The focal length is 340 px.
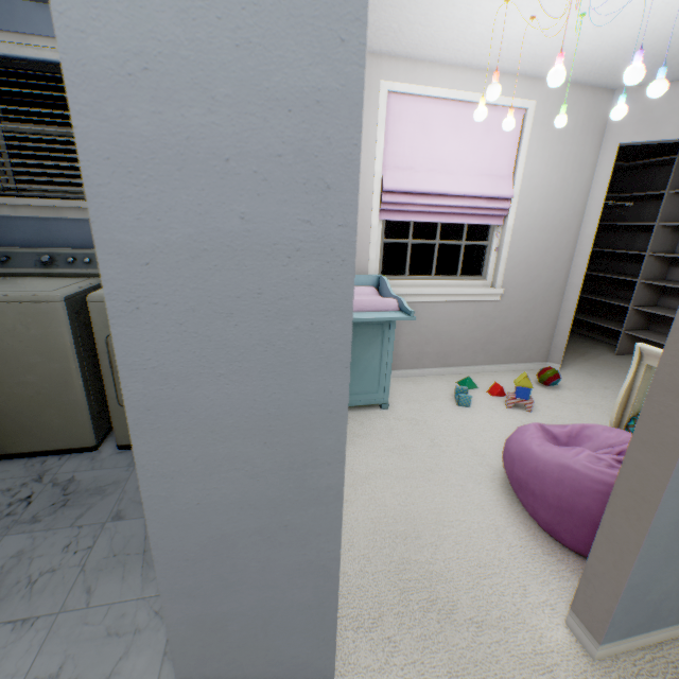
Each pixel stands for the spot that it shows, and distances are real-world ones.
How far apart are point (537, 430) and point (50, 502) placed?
2.55 m

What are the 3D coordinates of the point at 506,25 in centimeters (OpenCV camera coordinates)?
(98, -184, 199)

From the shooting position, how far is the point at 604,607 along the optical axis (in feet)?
3.62

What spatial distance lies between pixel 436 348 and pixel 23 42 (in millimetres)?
3538

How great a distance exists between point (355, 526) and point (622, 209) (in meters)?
5.10

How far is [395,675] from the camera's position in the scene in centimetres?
109

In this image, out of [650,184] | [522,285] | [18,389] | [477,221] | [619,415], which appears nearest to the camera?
[18,389]

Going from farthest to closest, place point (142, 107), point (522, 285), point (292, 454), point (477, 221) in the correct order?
point (522, 285) > point (477, 221) > point (292, 454) > point (142, 107)

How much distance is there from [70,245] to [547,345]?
424 cm

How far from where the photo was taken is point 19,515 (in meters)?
1.62

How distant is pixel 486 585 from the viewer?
1380 millimetres

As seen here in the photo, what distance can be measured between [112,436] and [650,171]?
19.7 feet

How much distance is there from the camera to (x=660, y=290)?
3.91 metres

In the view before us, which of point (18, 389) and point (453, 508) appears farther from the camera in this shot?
point (18, 389)

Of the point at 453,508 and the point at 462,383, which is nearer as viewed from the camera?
the point at 453,508

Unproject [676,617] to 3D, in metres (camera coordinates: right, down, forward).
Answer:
(1.17, 0.97, 1.18)

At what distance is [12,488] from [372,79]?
3.33m

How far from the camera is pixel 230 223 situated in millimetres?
487

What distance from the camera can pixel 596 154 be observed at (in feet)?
9.68

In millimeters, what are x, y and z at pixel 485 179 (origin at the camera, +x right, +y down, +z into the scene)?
(1217, -1332, 2832)

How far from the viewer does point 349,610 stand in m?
1.27

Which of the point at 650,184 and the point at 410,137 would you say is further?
the point at 650,184

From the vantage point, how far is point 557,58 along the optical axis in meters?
1.42
